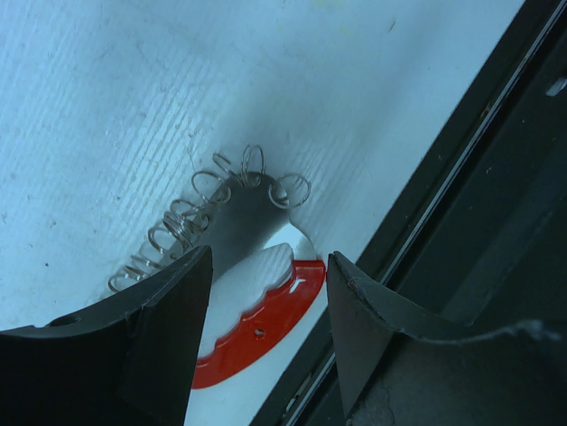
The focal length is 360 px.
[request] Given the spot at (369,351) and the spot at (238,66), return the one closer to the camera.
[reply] The spot at (369,351)
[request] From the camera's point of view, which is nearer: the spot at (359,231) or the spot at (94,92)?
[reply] The spot at (94,92)
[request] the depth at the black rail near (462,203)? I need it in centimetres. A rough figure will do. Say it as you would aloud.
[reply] Twenty-two centimetres
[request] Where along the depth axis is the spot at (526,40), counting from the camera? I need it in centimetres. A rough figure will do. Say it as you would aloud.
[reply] Twenty centimetres
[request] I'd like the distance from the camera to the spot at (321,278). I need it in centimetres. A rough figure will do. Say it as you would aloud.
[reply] Twenty-two centimetres
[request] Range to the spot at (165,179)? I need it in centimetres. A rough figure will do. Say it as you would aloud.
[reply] Twenty centimetres
